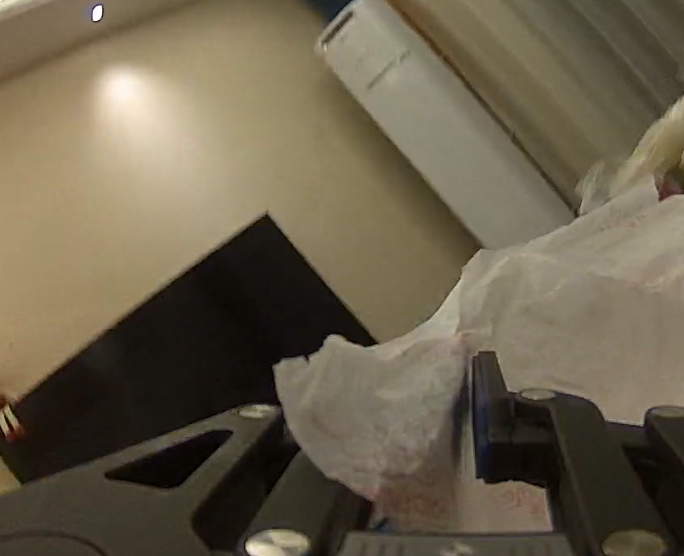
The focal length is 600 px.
How far into the scene is point (307, 184), counting from the camera (m)? Use a full sentence.

In camera coordinates, point (307, 184) has a depth of 2.32 m.

Find out if point (390, 228) is farther than 6 m from the camera
(Y/N)

N.

Say the depth of point (529, 150). In m, please. Use a full sentence.

The estimated depth of point (529, 150) from the camera is 2.47 m.

Point (337, 251) — depth (m)? Use a full sentence.

The camera's distance to point (337, 251) comes out to 2.25 m.

Guess how far point (463, 49) is from the lens. In m, please. Use a full sentence.

Along the camera's viewing axis, point (463, 49) is 2.44 m out.

Depth estimate for point (419, 106), please. In m, please. Use a full sentence.

The estimated depth of point (419, 106) from the camera is 2.25 m.

Check: point (462, 155) nearer than 5 m to camera? (Y/N)

Y.

